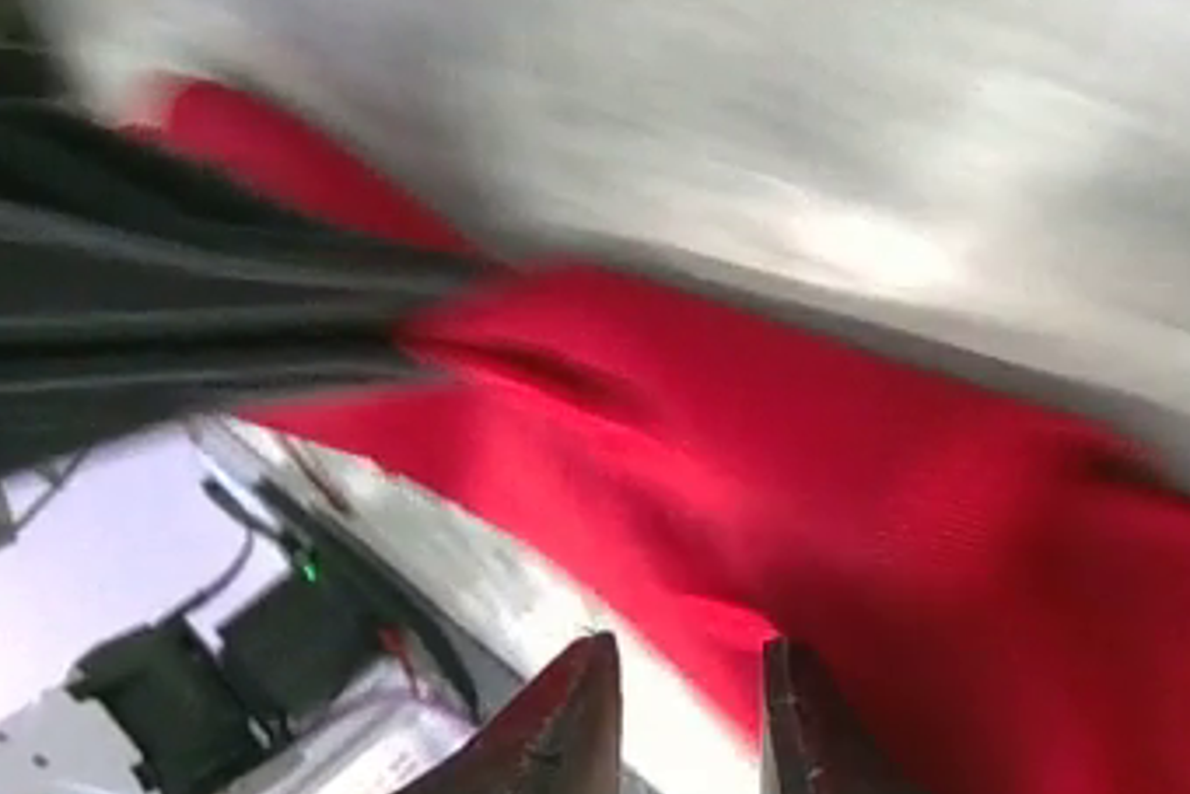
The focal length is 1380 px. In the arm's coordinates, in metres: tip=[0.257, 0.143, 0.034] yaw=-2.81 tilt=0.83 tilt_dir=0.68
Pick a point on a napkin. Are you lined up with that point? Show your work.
Napkin: pixel (918, 547)
Where the gripper would land if lowered straight down: (774, 591)
Gap right in the image: about 0.015 m
Gap up in the image: about 0.031 m
Image right, in the arm's axes = (cos(yaw), sin(yaw)) = (cos(-2.81), sin(-2.81)) = (-0.946, -0.326)
Image up, in the arm's axes = (-sin(yaw), cos(yaw)) = (0.326, -0.946)
Move = gap right * image right + gap up * image up = 0.015 * (-0.946, -0.326) + 0.031 * (0.326, -0.946) = (-0.004, -0.034) m
Target = tip + move = (0.257, 0.143) + (-0.004, -0.034) = (0.253, 0.109) m
Length of the move = sqrt((-0.004)^2 + (-0.034)^2) = 0.034 m
Lined up (within 0.02 m)? 0.034 >= 0.02, so no
